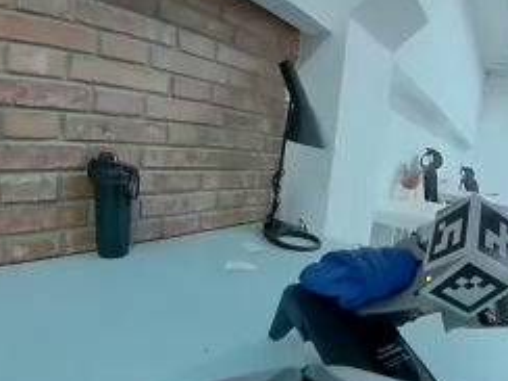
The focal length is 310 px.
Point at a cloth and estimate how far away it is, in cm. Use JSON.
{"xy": [367, 275], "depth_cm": 33.9}
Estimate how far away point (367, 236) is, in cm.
133.8
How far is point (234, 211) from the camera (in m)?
0.955
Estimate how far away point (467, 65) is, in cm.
314.0
